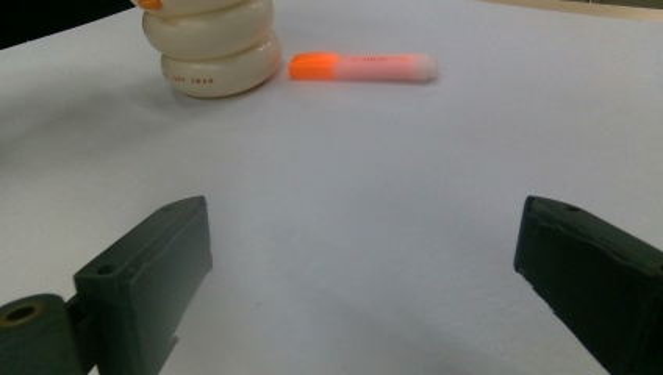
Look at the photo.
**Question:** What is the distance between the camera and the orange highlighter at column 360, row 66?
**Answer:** 10.6 inches.

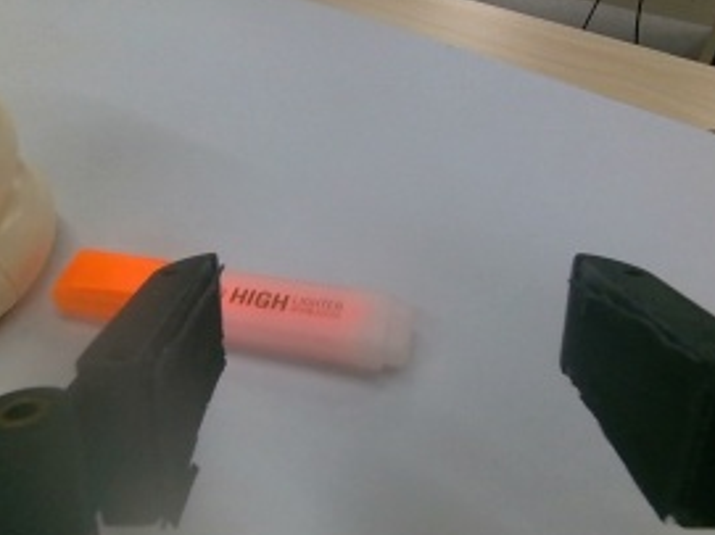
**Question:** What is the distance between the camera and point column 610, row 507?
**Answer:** 6.0 inches.

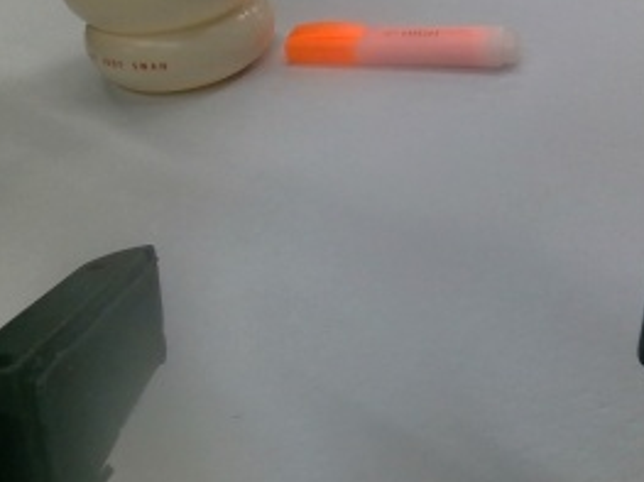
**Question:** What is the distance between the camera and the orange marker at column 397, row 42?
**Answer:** 10.4 inches.

